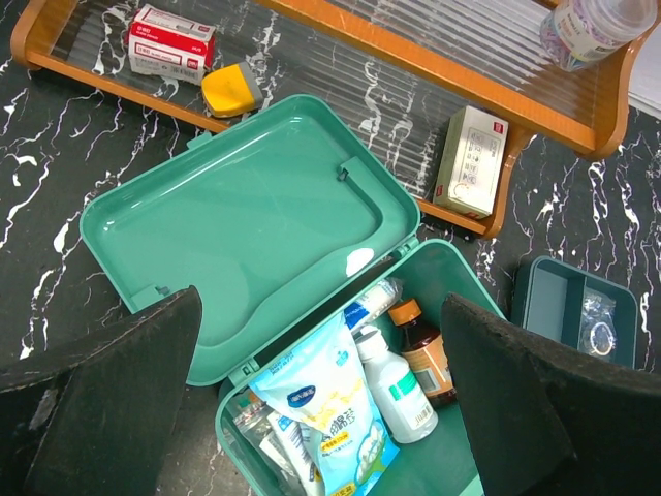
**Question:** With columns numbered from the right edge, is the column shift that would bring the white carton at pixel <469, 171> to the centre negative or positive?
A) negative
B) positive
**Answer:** B

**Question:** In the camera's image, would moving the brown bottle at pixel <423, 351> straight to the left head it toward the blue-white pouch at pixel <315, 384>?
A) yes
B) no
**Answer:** A

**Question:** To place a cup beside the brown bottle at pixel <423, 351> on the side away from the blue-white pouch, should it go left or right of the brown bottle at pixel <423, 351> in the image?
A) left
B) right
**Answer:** B

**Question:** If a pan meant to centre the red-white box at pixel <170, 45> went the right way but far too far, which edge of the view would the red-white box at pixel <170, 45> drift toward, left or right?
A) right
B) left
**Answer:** A

